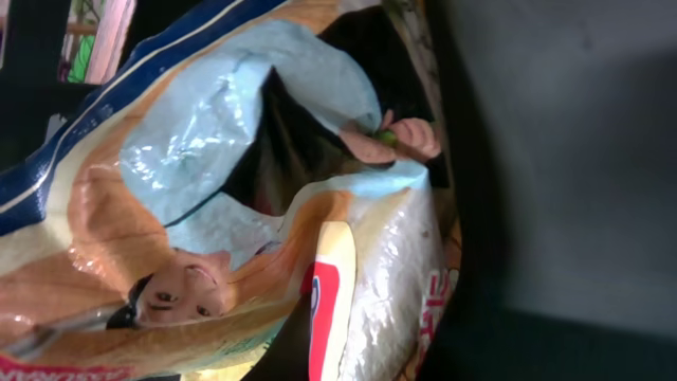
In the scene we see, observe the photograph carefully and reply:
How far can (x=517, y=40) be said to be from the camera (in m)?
0.110

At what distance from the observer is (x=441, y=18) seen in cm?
12.2

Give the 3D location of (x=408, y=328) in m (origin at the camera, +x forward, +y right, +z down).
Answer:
(0.065, 0.013, 0.026)

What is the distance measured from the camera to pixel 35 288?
0.212 feet

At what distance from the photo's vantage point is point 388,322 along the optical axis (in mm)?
64

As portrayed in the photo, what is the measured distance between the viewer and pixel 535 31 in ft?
0.350

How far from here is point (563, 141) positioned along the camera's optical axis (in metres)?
0.104

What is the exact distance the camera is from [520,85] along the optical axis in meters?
0.110

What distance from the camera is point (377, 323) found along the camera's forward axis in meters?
0.064

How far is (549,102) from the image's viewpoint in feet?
0.347
